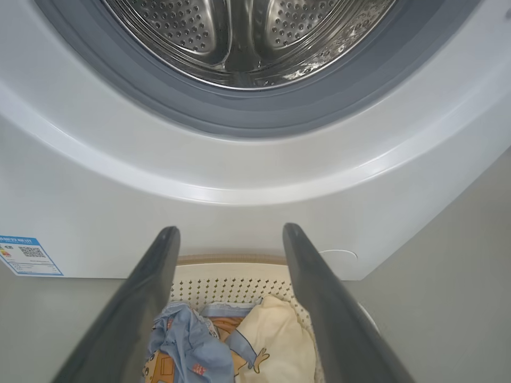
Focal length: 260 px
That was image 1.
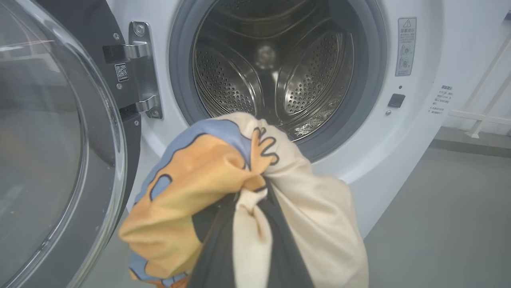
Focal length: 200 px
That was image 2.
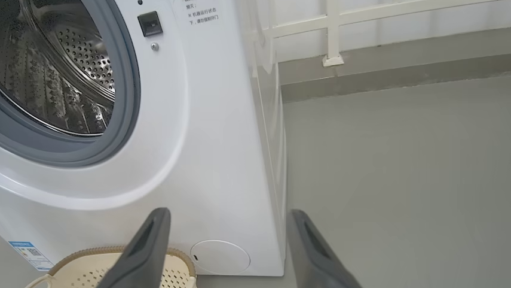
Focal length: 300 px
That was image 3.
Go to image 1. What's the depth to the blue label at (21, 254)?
The depth is 306mm.

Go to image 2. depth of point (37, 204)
The camera is 183mm from point (37, 204).

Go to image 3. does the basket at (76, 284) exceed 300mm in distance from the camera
Yes

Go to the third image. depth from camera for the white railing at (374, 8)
Its depth is about 1010mm.

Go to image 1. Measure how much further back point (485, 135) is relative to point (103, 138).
Point (485, 135) is 38mm farther back.

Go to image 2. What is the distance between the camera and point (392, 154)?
Depth: 346mm.

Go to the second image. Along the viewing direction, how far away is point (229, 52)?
I'd say 562mm.

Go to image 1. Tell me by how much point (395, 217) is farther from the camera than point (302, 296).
It's 269mm farther away.

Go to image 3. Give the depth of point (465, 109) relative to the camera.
It's roughly 876mm from the lens.

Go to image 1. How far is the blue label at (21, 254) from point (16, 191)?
About 130mm.

